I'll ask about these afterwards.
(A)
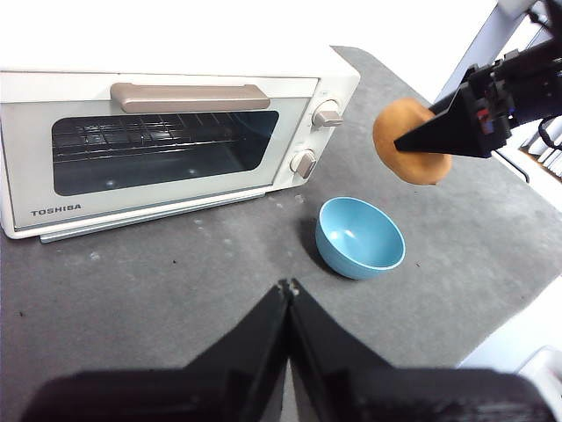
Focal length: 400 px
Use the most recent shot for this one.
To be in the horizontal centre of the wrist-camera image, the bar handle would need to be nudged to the right.
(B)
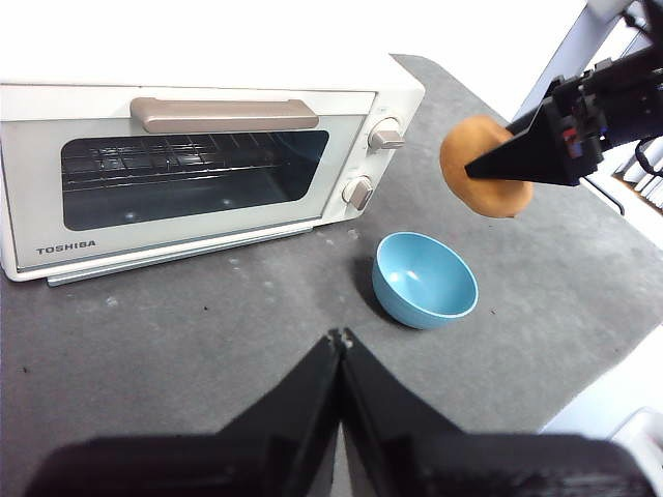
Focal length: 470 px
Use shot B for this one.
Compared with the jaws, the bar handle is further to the left in the image.
